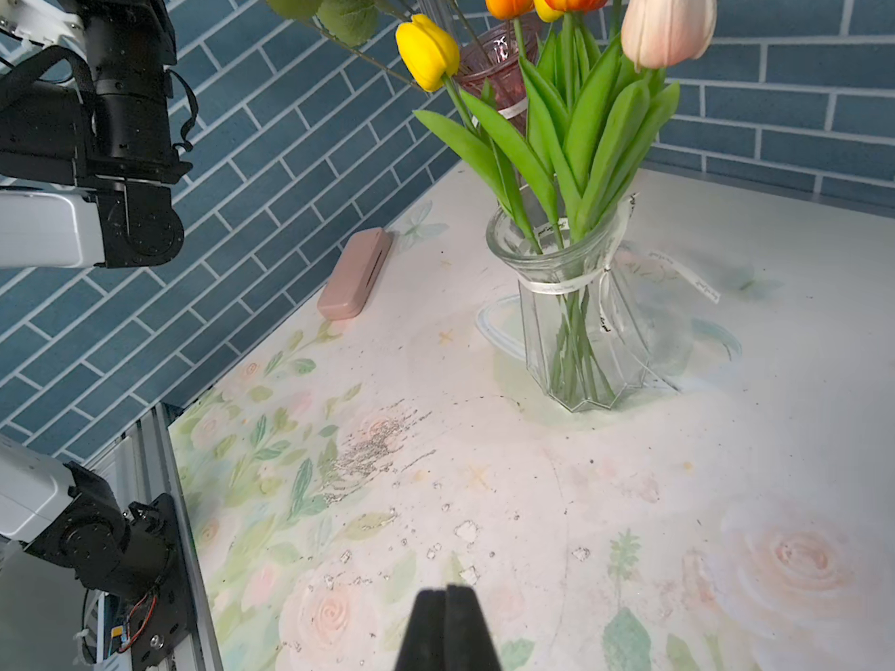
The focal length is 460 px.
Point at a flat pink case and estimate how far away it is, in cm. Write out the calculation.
Location: (356, 272)
Edge pixels: (332, 320), (378, 228)
Span in pixels = √((378 - 332)² + (320 - 228)²) = 103 px
Physical span ≈ 16.0 cm
Depth = focal length · physical span / span in pixels = 460 · 16.0 / 103 = 71.5 cm
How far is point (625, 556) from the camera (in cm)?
34.9
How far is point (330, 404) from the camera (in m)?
0.586
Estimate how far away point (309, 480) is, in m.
0.525
